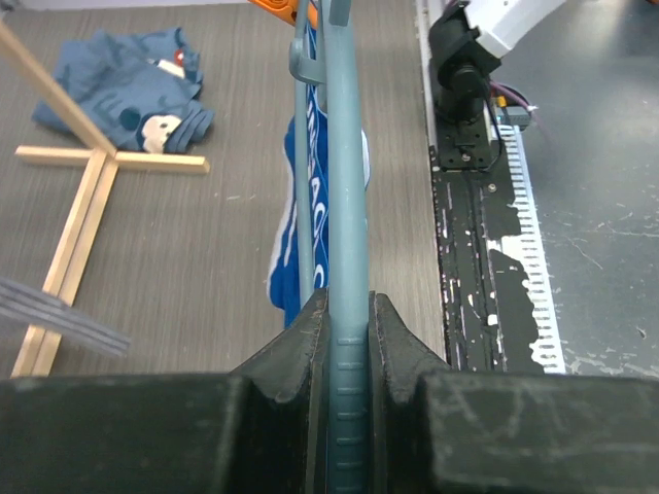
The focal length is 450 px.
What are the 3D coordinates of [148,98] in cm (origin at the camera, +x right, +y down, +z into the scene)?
(-25.6, -21.2, 64.5)

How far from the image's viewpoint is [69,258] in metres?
0.558

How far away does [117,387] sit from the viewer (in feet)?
0.114

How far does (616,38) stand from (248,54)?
57.5cm

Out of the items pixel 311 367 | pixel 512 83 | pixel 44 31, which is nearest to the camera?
pixel 311 367

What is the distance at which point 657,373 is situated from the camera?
46.9 cm

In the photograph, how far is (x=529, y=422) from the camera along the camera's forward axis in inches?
1.24

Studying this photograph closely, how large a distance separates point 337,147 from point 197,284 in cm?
46.9

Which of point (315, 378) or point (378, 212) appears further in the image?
point (378, 212)

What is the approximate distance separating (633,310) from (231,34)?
706 mm

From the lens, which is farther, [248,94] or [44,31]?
[44,31]

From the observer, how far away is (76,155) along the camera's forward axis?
2.074 ft

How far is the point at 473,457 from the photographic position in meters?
0.033

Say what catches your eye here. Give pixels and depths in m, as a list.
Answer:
- bar (347,185): 0.127 m

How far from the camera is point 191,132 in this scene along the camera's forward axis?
0.628 m

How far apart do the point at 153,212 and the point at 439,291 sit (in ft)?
1.278

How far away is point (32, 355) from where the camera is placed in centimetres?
51.0

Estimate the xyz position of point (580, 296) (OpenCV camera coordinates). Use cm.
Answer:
(29.8, 5.9, 51.1)
